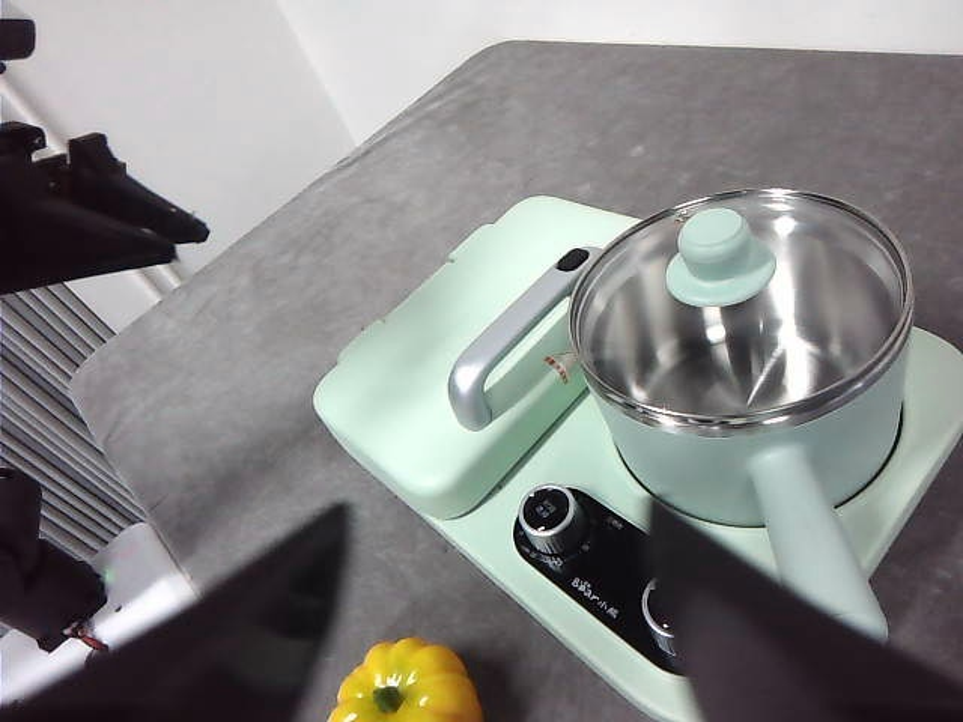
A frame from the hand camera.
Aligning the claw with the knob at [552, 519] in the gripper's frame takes 3 centimetres to the right and 14 centimetres down.
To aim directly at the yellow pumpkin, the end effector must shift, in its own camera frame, down.
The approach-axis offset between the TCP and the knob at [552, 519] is 20 centimetres.
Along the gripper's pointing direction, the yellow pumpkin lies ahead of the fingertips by 17 centimetres.
